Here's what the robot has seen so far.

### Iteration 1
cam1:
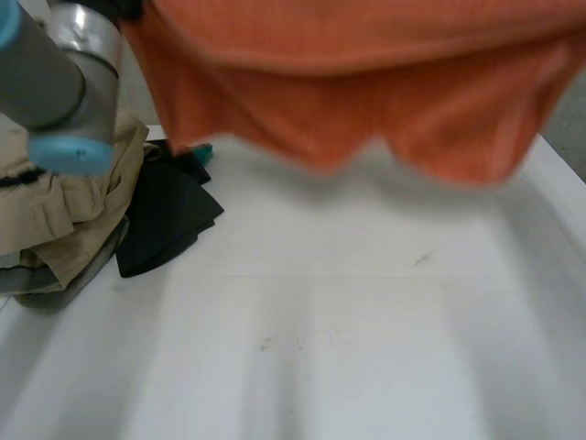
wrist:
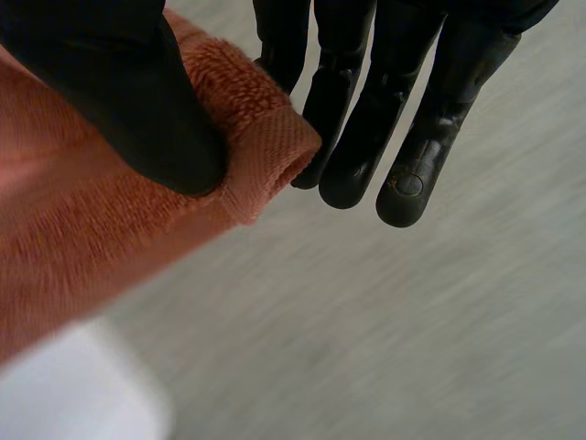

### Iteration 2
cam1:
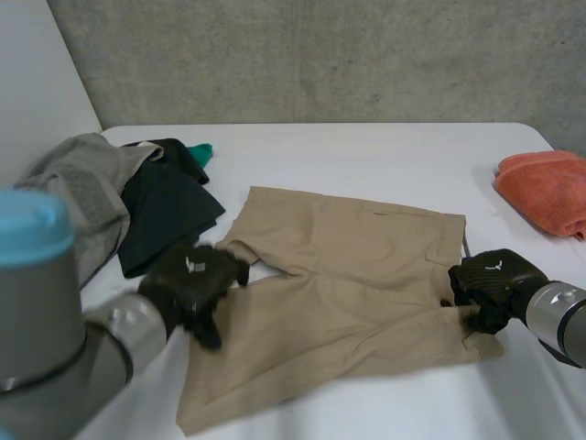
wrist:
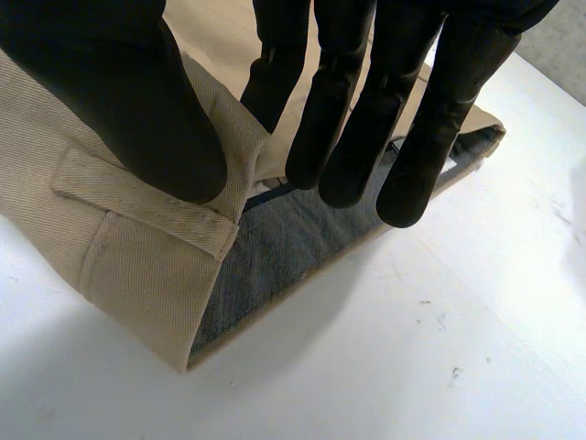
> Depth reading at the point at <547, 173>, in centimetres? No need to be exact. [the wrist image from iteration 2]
33 cm
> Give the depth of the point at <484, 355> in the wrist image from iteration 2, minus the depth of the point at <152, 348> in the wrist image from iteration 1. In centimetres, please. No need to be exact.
-41 cm
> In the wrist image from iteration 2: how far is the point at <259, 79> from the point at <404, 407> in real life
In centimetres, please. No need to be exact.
14 cm
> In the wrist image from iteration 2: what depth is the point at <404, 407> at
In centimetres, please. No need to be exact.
15 cm
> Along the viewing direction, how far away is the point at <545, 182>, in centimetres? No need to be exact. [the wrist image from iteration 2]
32 cm
